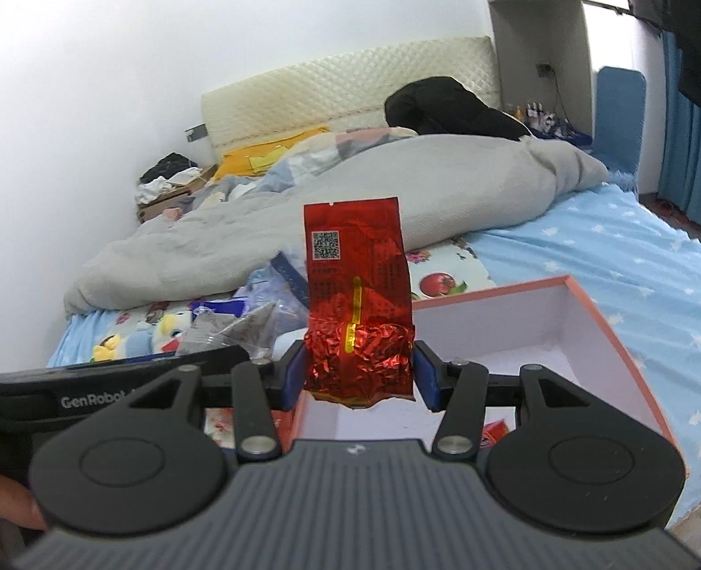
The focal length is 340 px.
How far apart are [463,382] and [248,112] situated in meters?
2.057

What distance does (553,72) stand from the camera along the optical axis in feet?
4.752

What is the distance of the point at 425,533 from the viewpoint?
0.037 m

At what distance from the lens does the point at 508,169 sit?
70.9cm

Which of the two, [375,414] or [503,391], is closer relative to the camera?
[503,391]

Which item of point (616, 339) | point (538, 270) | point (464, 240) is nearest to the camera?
point (616, 339)

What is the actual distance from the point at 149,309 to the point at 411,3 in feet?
6.565

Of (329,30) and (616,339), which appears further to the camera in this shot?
(329,30)

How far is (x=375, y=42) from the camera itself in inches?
61.44

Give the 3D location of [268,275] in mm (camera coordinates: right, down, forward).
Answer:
(-139, -15, 556)

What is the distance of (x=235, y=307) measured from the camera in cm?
52.5

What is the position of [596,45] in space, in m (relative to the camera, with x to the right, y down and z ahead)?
(1.273, -1.222, 1.029)

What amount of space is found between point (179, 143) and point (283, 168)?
1412 mm

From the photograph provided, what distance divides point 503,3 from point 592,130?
892mm

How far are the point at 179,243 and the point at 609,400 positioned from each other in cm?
93.4

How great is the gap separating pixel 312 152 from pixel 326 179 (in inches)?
6.92

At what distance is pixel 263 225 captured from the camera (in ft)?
2.644

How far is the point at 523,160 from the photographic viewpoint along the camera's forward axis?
71.5 centimetres

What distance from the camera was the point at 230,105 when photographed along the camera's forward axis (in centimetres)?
172.1

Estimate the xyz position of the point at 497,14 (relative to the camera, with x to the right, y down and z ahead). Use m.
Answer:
(0.856, -1.569, 1.334)

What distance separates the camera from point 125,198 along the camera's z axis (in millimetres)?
1604

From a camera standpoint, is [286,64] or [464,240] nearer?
[464,240]

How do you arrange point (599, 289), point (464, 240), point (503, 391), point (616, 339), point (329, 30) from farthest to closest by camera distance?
point (329, 30) → point (464, 240) → point (599, 289) → point (616, 339) → point (503, 391)
